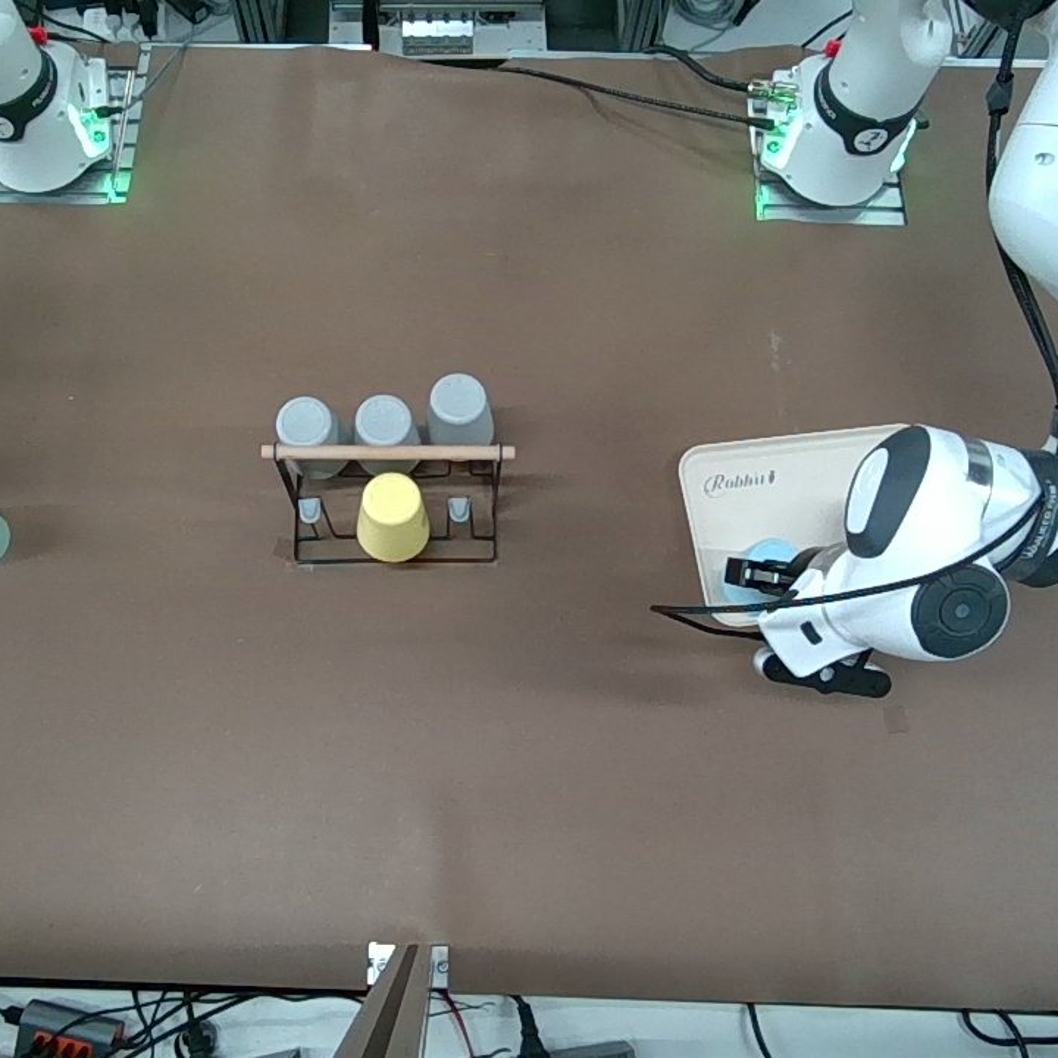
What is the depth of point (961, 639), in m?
0.672
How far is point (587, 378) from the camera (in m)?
1.184
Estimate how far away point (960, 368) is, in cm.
118.5
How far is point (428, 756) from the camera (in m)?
1.037
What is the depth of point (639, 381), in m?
1.185
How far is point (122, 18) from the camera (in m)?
2.216
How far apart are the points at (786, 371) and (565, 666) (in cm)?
46.6
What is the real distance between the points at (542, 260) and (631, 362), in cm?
17.8
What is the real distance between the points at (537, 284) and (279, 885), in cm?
78.0
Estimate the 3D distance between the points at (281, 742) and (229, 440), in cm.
36.9
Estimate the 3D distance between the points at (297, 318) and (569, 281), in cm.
35.0
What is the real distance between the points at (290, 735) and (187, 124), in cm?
84.1
